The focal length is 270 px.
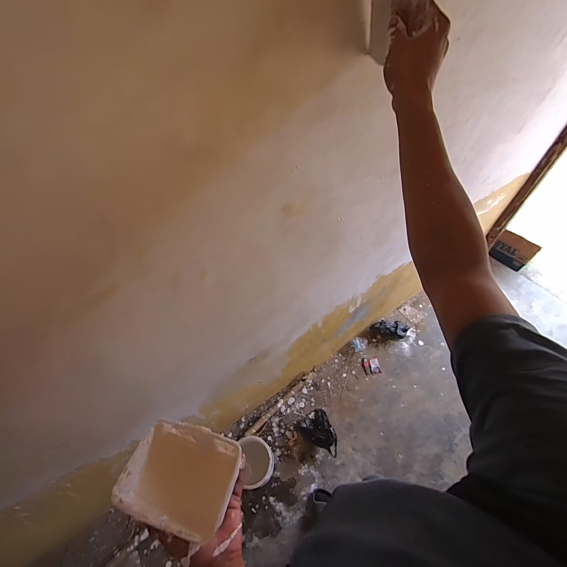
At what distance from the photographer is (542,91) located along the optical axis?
34.19 inches

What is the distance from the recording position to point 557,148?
1265 millimetres

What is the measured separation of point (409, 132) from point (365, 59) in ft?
0.619

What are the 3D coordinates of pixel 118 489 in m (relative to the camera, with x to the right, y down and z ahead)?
(-0.244, 0.305, 0.403)

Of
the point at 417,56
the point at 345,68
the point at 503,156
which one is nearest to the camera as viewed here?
the point at 417,56

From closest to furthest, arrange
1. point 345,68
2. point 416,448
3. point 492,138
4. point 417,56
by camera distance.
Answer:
point 417,56, point 345,68, point 492,138, point 416,448

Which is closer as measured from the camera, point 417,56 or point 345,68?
point 417,56

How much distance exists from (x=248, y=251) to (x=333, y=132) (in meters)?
0.291

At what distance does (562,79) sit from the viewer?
89.3 cm

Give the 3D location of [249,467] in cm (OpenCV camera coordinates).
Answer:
(-14.4, 78.7, 116.7)

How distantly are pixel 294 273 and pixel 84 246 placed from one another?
49.4 centimetres

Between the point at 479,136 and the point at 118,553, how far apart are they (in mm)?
1963

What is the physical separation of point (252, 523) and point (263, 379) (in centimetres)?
57.4

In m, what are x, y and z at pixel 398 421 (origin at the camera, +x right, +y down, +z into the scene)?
(0.568, 0.683, 1.348)

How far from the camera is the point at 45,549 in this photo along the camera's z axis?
109.1cm

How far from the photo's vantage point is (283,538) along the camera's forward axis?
1110mm

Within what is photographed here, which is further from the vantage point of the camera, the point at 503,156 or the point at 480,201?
the point at 480,201

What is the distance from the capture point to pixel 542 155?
1295 mm

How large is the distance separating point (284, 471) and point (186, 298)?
1079 millimetres

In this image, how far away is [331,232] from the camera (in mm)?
754

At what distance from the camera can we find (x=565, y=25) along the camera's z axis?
708mm

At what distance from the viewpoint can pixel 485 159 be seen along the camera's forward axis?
3.129ft
